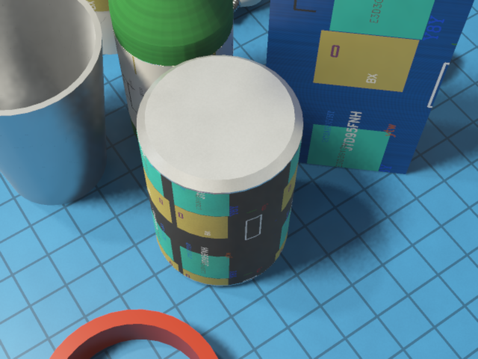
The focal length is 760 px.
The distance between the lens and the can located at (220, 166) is 32.0 centimetres.
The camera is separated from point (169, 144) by 32.6 centimetres.
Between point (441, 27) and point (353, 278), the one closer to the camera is point (441, 27).
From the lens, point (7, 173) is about 40.3 centimetres away.
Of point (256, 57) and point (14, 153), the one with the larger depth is point (256, 57).
